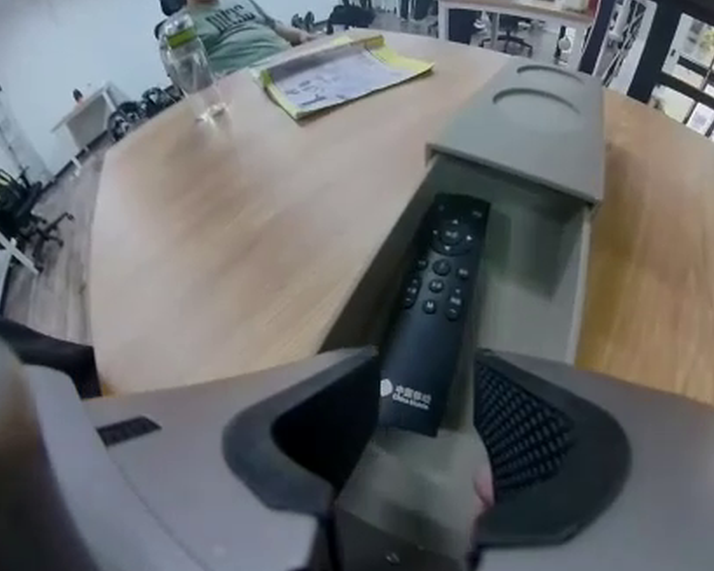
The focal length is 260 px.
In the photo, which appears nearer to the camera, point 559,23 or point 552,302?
point 552,302

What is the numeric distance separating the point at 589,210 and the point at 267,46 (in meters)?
1.396

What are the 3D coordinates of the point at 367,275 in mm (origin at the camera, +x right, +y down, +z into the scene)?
(5, -5, 136)

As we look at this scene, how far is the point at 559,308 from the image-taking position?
11.6 centimetres

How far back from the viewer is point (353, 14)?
2.280m

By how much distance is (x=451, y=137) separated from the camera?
0.480 feet

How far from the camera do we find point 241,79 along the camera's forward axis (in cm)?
50.2

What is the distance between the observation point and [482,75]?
30.8 centimetres

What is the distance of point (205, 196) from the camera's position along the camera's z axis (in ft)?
0.957

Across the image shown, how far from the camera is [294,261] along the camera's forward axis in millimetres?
216

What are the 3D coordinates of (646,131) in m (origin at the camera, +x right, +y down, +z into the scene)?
(0.393, -0.195, 0.178)

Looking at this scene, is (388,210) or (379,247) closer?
(379,247)

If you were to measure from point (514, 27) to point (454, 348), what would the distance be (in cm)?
405.0

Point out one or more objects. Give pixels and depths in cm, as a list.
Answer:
- black remote control (437, 292): 14.3 cm

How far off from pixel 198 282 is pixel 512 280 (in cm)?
25.3

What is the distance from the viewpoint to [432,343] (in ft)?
0.452

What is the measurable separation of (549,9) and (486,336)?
172.8 centimetres
